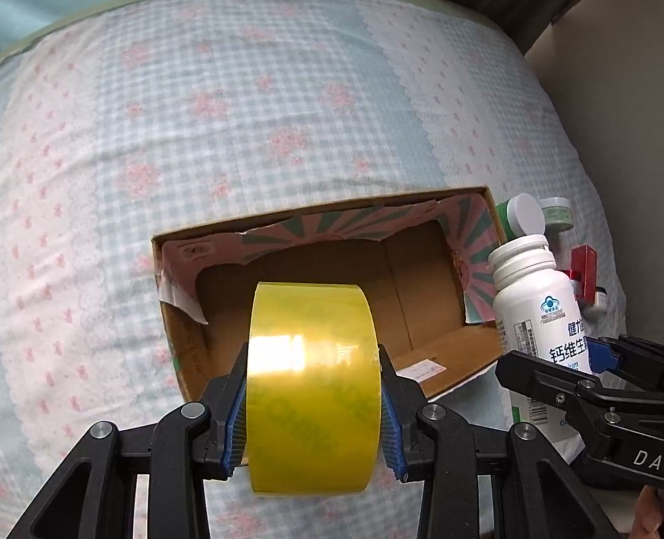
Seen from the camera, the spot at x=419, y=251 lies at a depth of 14.4 in.
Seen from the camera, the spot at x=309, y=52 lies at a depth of 14.7 in.
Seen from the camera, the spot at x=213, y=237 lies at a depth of 8.7 in.
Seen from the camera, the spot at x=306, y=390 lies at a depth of 3.4 in.
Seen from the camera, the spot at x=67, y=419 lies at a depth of 8.6 in.
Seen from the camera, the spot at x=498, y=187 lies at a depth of 17.1 in.
